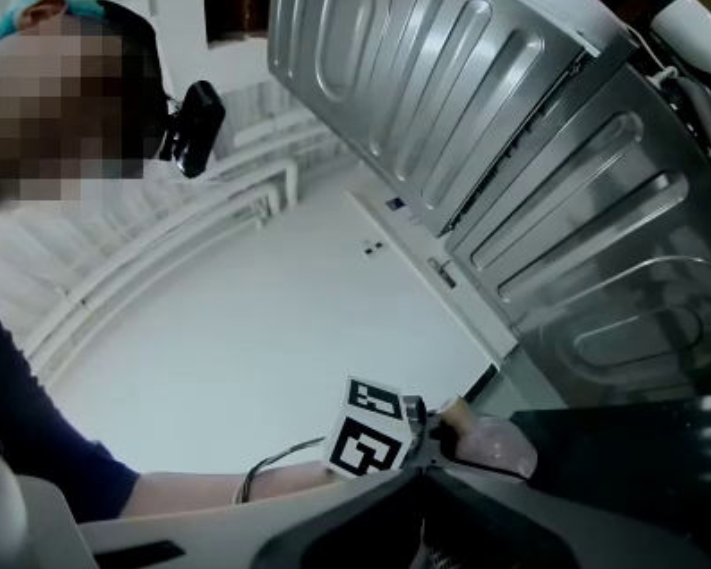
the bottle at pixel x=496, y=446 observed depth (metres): 0.20
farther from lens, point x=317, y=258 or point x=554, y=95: point x=317, y=258
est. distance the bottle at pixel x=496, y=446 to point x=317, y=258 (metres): 2.06
